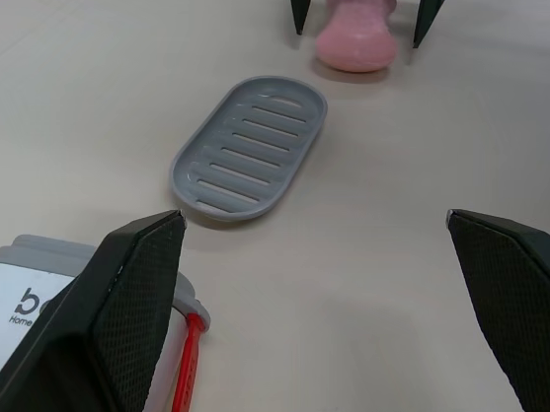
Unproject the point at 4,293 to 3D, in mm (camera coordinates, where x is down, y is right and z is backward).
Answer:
(25, -79, -114)

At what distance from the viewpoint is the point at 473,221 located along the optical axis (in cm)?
9.1

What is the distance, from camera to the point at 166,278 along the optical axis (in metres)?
0.09

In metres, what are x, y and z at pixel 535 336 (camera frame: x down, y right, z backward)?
(0.023, 0.046, -0.067)

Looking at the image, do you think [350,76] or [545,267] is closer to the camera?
[545,267]

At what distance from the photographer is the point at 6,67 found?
24.5cm

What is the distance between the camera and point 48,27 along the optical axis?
0.28m

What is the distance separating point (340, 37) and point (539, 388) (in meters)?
0.20

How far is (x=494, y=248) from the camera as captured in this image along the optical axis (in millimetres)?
80

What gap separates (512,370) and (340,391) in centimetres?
5.6

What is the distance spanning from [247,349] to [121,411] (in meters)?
0.07

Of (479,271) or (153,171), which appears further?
(153,171)

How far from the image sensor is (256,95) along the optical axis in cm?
21.5

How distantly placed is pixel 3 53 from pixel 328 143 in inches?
8.79

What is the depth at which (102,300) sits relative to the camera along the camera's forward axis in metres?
0.06

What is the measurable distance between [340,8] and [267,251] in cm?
16.4

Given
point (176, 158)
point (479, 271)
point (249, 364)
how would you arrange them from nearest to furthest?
point (479, 271) < point (249, 364) < point (176, 158)

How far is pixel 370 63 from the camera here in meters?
0.22

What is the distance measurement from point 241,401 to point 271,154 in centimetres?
10.9

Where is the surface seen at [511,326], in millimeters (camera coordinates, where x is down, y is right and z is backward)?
(24, 46, -74)

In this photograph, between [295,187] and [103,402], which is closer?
[103,402]

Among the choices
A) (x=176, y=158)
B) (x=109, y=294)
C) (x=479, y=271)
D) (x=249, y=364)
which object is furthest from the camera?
(x=176, y=158)

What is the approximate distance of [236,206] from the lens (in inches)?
6.63
